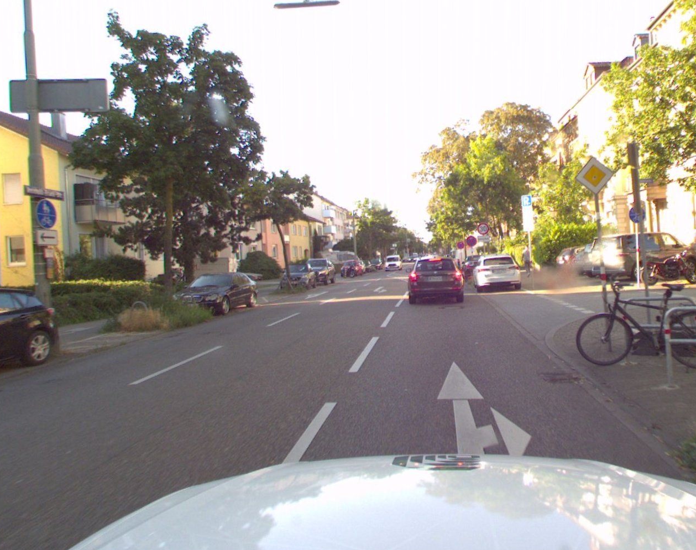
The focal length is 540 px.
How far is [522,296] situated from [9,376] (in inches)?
532

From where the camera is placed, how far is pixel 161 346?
470 inches

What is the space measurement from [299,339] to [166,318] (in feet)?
20.7

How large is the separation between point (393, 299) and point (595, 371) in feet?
40.2

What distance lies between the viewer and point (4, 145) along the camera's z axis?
2988 cm

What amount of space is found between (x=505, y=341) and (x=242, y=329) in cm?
684

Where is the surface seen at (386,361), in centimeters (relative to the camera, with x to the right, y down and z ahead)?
(61, 124, 784)

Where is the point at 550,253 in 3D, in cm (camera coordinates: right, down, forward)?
(1227, -124, 3075)

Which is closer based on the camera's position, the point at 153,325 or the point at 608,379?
the point at 608,379

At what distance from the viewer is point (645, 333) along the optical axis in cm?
625

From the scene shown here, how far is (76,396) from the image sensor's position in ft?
24.8

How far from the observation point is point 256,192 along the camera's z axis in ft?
91.4

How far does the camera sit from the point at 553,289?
19.1m

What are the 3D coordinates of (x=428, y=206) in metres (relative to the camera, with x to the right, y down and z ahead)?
(7.70, -6.30, 49.05)

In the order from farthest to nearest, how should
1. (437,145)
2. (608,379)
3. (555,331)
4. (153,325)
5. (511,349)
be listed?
(437,145)
(153,325)
(555,331)
(511,349)
(608,379)

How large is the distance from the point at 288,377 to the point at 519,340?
422 cm

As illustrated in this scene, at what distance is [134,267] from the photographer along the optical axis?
29796 millimetres

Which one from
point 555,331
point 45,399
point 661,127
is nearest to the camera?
point 45,399

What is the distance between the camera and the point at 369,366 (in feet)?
24.6

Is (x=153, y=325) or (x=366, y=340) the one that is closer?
(x=366, y=340)

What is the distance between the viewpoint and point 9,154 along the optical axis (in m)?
29.9

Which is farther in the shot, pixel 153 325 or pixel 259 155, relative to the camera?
pixel 259 155

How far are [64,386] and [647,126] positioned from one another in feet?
63.7
